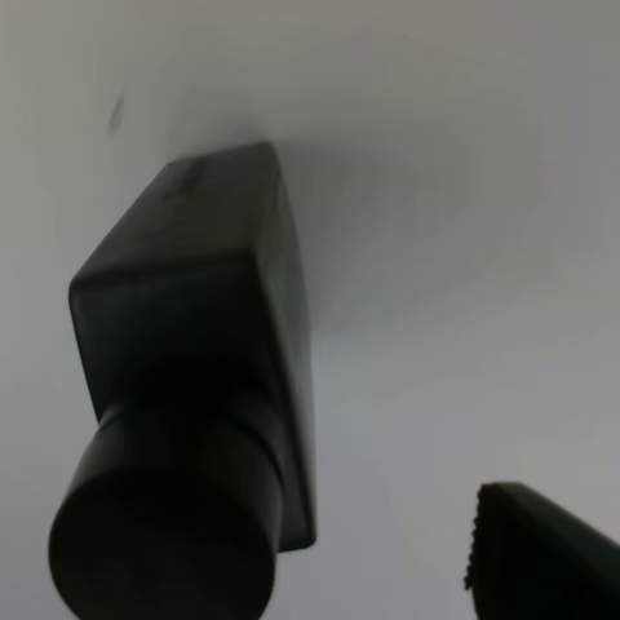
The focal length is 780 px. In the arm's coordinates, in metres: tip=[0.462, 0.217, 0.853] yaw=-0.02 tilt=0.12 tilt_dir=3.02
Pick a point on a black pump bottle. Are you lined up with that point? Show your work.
Black pump bottle: pixel (193, 375)
Going straight down, the gripper lands at: (233, 506)
Offset right in the image ≈ -0.007 m
Offset up in the image ≈ 0.018 m
Image right, in the arm's axes = (cos(yaw), sin(yaw)) = (cos(-0.02), sin(-0.02)) = (1.000, -0.020)
Image up, in the arm's axes = (-sin(yaw), cos(yaw)) = (0.020, 1.000)
Move = offset right * image right + offset up * image up = -0.007 * (1.000, -0.020) + 0.018 * (0.020, 1.000) = (-0.007, 0.018) m
Target = tip + move = (0.462, 0.217) + (-0.007, 0.018) = (0.455, 0.235) m
Length of the move = sqrt((-0.007)^2 + 0.018^2) = 0.019 m
Lined up (within 0.02 m)? 0.019 < 0.02, so yes
